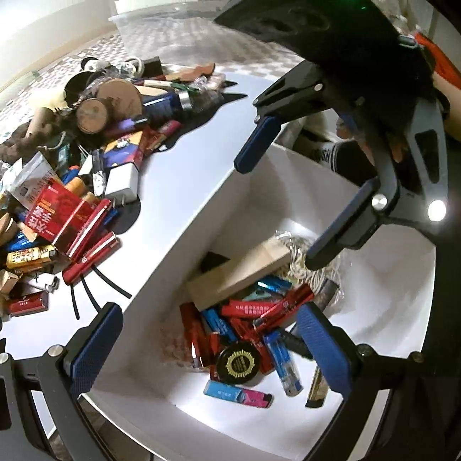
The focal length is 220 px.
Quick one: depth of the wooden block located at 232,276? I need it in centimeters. 23.9cm.
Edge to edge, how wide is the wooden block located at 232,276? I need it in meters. 0.035m.
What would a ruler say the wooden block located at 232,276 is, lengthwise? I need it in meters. 0.123m.
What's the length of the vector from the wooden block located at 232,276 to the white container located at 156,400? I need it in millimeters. 170mm.
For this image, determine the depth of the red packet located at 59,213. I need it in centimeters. 20.9cm.
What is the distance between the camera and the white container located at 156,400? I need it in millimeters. 191mm.
